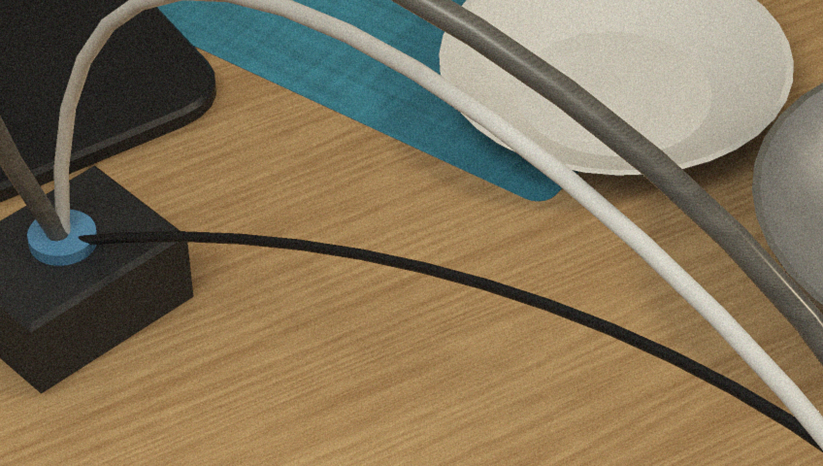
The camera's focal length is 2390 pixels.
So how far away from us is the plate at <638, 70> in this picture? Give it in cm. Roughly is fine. 102
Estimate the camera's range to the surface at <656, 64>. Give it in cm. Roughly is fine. 102
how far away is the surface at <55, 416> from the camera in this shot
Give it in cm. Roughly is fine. 88
